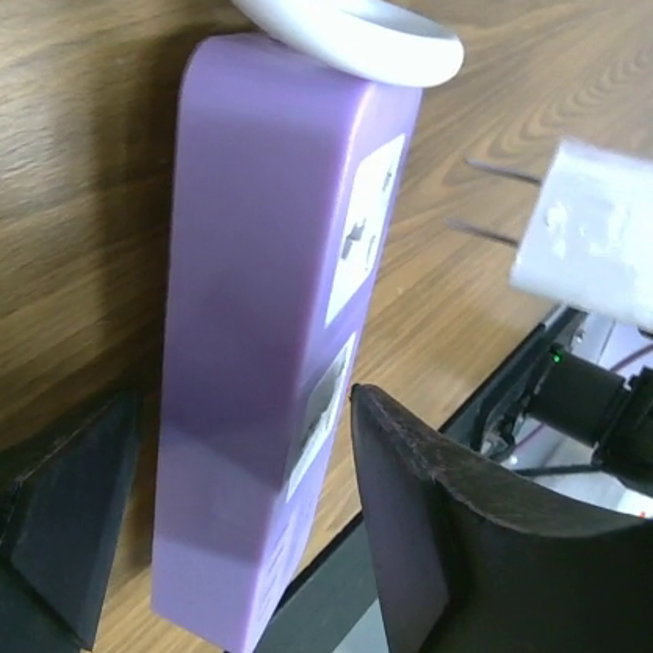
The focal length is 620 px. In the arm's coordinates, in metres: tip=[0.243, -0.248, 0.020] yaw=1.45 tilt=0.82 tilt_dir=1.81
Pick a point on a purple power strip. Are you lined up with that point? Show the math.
Purple power strip: pixel (292, 144)
Going straight down, the gripper lands at: (238, 393)
Offset right in the image ≈ -0.005 m, ignoring height (the point only appears right of the landing spot because of the viewpoint)
Offset up in the image ≈ 0.068 m
Image right, in the arm's axes = (cos(yaw), sin(yaw)) = (cos(1.45), sin(1.45)) = (0.121, 0.993)
Image up, in the arm's axes = (-sin(yaw), cos(yaw)) = (-0.993, 0.121)
Move = offset right · image right + offset up · image up = -0.005 · (0.121, 0.993) + 0.068 · (-0.993, 0.121) = (-0.068, 0.003) m
New position = tip + move = (0.243, -0.248) + (-0.068, 0.003) = (0.175, -0.245) m
Length of the move = √((-0.068)² + 0.003²) = 0.068 m
Lined up (within 0.02 m)? 0.068 ≥ 0.02, so no
